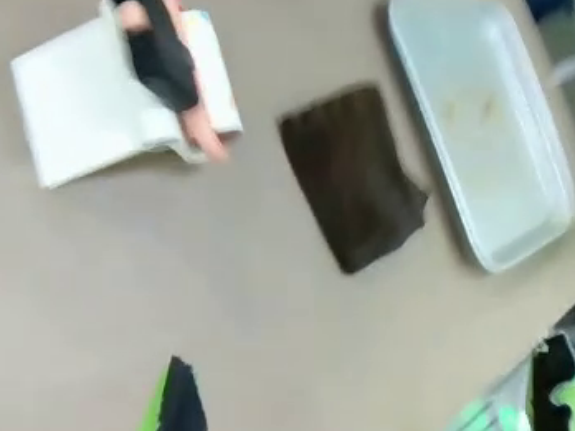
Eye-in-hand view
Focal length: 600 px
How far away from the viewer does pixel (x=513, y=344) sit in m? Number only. 0.707
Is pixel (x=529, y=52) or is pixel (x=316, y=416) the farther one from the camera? pixel (x=529, y=52)
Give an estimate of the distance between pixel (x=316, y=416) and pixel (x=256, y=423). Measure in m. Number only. 0.061
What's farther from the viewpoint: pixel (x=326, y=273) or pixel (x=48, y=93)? pixel (x=326, y=273)
